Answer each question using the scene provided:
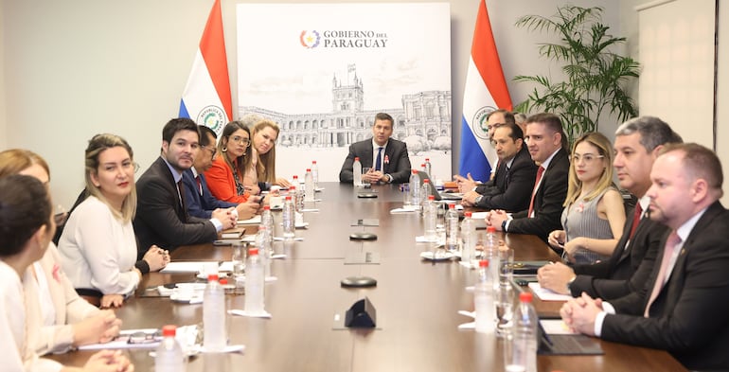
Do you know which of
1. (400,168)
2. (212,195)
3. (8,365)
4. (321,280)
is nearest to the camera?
(8,365)

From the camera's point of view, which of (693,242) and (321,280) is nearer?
(693,242)

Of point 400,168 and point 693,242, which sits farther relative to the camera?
point 400,168

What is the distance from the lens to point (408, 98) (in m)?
9.51

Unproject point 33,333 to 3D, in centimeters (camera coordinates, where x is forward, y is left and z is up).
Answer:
(261, 100, -45)

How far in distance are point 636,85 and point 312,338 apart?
284 inches

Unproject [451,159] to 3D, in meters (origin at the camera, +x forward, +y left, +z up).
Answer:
(9.70, -0.97, 0.30)

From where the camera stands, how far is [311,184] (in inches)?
284

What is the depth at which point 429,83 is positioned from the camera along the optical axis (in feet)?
31.1

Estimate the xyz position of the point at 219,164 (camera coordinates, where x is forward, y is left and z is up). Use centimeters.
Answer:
(707, 119, 18)

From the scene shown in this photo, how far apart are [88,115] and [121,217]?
613cm

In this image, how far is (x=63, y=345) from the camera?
272 centimetres

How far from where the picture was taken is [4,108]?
9.59m

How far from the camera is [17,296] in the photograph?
2404mm

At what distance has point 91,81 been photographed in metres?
9.62

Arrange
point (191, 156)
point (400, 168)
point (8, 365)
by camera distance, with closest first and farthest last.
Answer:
point (8, 365) < point (191, 156) < point (400, 168)

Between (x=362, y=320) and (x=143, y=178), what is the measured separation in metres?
2.51

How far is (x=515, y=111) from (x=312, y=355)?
23.2ft

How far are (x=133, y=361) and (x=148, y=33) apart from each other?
754 cm

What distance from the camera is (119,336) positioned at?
2883mm

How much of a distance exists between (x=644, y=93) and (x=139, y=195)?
5.73 metres

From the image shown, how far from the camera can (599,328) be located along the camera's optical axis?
9.20ft

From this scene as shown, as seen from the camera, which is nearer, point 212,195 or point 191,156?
point 191,156
